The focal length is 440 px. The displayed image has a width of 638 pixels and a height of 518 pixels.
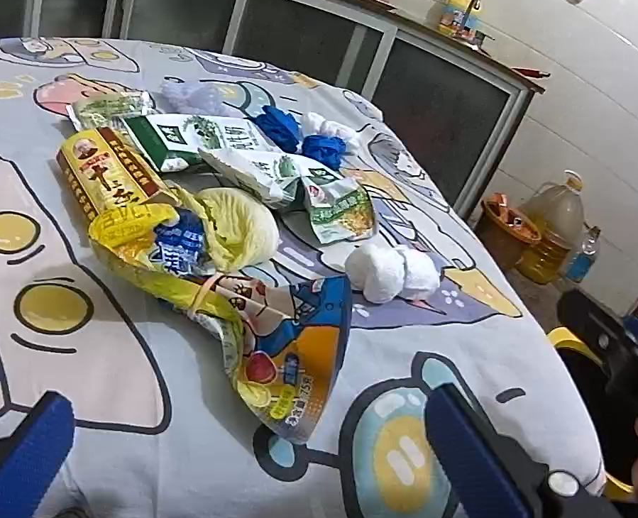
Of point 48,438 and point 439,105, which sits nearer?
point 48,438

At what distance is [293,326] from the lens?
0.211 metres

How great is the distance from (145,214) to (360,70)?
1365 millimetres

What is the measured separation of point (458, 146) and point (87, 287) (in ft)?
4.641

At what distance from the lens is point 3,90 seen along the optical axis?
401mm

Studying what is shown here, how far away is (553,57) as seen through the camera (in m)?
1.584

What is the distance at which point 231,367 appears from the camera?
0.716ft

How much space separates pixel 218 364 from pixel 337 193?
22.3 cm

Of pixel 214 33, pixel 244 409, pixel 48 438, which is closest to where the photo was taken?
pixel 48 438

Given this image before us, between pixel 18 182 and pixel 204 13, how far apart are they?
1.532 m

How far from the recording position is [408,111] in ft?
4.728

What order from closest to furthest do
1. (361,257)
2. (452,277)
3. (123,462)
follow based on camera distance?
(123,462), (361,257), (452,277)

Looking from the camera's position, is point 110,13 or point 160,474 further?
point 110,13

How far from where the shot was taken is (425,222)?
497mm

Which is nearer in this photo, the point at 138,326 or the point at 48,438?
the point at 48,438

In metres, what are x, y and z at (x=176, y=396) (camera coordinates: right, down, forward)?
(-0.070, 0.069, 0.202)

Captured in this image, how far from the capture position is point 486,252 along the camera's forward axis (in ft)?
1.653

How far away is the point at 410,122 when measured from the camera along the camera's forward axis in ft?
4.791

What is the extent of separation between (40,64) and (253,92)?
337mm

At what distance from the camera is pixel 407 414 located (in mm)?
252

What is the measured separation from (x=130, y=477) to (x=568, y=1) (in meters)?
2.140

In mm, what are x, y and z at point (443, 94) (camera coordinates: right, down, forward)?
(435, -553, 1368)

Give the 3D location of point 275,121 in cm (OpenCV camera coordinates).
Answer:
(-4.5, -15.2, 46.5)
